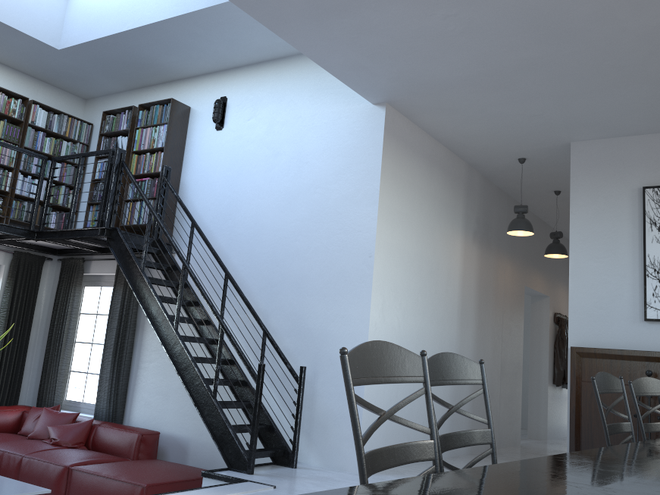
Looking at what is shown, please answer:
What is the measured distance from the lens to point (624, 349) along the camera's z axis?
20.1 feet

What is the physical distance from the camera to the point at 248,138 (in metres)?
7.14

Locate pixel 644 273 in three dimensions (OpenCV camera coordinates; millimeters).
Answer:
(2932, 240, 6184)

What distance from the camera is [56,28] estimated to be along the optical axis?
24.3 ft

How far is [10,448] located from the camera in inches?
261

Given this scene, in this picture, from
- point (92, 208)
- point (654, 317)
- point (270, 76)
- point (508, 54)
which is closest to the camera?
point (508, 54)

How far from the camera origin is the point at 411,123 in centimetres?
668

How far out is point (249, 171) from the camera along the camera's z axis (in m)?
7.05

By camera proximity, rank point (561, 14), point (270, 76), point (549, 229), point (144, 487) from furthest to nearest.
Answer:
point (549, 229)
point (270, 76)
point (144, 487)
point (561, 14)

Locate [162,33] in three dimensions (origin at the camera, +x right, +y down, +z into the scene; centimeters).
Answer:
(-171, -218, 681)

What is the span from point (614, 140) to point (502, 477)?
19.7ft

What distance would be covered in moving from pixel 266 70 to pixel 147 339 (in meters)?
3.19

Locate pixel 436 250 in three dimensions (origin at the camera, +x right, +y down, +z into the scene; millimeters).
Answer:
(1124, 31, 7083)

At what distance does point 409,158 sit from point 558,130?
1495 mm

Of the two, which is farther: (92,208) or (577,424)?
(92,208)

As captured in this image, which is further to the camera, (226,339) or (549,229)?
(549,229)

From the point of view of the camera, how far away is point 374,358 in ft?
5.26

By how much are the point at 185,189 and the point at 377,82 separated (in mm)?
2785

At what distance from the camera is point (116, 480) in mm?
5701

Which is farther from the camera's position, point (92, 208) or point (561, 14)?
point (92, 208)

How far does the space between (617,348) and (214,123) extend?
4.77 m

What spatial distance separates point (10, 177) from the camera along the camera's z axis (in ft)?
25.6

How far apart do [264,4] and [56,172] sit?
4.67 metres
